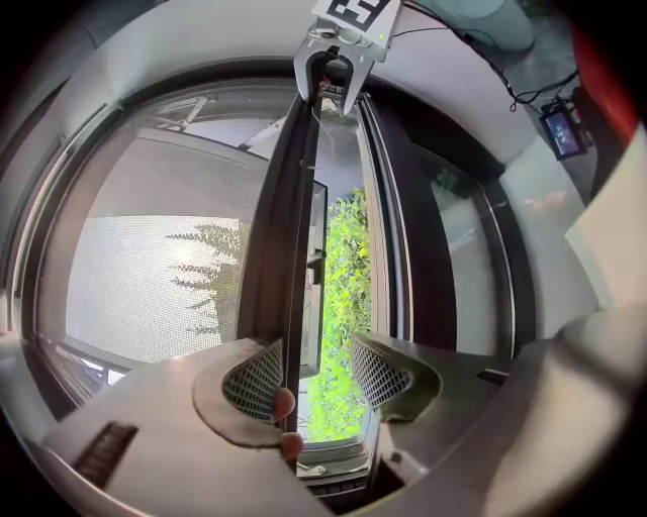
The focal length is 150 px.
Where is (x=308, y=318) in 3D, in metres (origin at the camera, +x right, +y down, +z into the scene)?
(-0.042, 0.190, 0.467)

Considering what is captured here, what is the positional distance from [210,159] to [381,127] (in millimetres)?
519

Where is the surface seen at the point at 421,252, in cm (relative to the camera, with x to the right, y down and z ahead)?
(10.2, -0.6, 14.3)

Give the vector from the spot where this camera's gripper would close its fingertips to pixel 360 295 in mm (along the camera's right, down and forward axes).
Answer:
(118, 69, 383)

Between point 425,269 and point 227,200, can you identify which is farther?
point 227,200

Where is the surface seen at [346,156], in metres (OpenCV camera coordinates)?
(0.094, -0.404, 0.534)

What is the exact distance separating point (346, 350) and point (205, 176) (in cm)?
76.4

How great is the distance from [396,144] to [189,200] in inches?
20.39

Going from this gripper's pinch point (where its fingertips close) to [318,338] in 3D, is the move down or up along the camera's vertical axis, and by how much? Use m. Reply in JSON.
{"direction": "down", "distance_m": 0.185}

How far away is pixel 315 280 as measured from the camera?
47.7 cm

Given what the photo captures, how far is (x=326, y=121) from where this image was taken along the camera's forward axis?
0.362 metres

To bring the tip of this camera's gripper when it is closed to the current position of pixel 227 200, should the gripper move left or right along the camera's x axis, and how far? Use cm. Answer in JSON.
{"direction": "left", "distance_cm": 29.3}

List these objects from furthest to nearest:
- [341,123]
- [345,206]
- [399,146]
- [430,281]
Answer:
[345,206] > [341,123] > [399,146] > [430,281]

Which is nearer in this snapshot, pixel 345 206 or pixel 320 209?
pixel 320 209

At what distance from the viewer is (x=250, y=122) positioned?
34.5 cm

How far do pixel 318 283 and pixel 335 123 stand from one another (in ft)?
1.608

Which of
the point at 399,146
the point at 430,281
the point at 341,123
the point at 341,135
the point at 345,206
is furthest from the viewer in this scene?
the point at 345,206

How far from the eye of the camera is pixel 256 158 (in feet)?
1.426

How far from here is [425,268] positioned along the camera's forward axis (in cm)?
14.1

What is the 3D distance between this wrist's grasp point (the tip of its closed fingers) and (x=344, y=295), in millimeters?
473

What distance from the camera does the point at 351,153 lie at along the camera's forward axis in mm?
522

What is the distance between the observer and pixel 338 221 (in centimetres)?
70.9

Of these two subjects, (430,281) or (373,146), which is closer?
(430,281)

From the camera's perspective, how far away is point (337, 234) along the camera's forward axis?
0.686 m

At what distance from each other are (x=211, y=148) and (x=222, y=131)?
0.218ft

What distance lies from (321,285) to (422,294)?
1.170ft

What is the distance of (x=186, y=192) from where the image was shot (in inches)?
13.36
